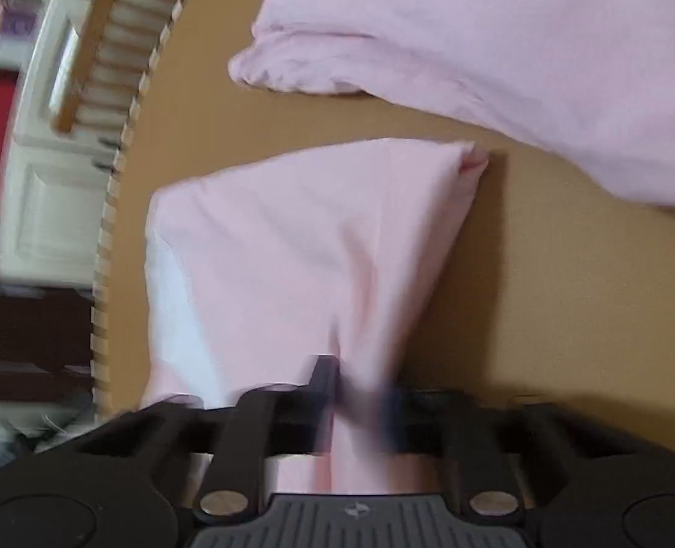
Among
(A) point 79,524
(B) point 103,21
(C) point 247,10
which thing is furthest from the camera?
(B) point 103,21

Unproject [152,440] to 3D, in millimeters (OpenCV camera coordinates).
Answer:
(-33, 29, 72)

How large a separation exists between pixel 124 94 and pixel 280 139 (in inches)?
41.99

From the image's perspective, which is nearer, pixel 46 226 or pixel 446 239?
pixel 446 239

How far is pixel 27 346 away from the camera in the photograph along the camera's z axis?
67.99 inches

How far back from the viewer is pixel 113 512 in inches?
2.03

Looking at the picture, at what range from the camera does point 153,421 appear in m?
0.081

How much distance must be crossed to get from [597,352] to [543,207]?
0.136 feet

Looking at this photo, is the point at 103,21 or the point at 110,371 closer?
the point at 110,371

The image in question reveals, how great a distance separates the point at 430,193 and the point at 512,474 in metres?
0.083

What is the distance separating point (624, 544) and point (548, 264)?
0.082 meters

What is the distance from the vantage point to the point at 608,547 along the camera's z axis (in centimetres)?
4.2

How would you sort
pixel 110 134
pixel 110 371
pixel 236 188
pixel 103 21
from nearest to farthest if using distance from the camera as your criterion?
pixel 236 188 → pixel 110 371 → pixel 103 21 → pixel 110 134

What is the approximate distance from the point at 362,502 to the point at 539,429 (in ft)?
0.127

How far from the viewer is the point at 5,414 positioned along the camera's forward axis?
169.2cm

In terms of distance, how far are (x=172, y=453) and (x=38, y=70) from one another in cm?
127.9

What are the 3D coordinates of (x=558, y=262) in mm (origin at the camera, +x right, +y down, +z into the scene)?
(58, -3, 110)

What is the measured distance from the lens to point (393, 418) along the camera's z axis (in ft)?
0.319

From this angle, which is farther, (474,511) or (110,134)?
(110,134)

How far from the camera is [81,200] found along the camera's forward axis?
1159 millimetres

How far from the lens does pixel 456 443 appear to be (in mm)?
73

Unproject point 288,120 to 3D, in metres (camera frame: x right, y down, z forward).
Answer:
(-0.022, -0.068, 0.194)

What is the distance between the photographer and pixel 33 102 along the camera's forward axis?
957mm
